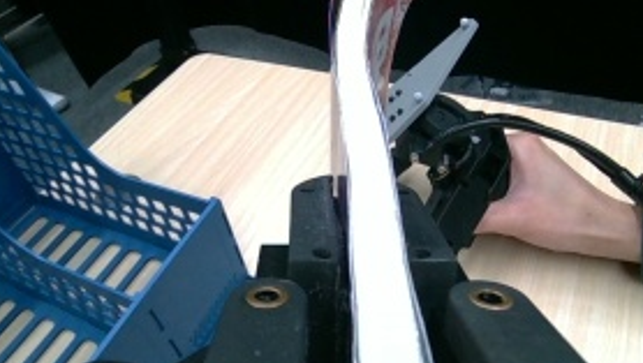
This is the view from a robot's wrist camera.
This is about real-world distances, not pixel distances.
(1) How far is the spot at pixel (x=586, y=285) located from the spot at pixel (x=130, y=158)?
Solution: 43.4 cm
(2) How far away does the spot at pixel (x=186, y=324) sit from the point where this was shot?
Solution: 33.2 cm
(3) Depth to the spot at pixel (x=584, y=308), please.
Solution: 35.5 cm
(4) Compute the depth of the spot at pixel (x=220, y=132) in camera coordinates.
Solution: 53.5 cm
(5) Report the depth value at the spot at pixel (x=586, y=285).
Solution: 36.7 cm
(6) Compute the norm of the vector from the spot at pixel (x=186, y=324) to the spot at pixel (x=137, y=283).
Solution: 9.6 cm
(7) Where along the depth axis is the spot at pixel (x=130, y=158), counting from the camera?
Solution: 52.2 cm
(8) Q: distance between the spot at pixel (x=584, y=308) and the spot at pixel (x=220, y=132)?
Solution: 37.2 cm
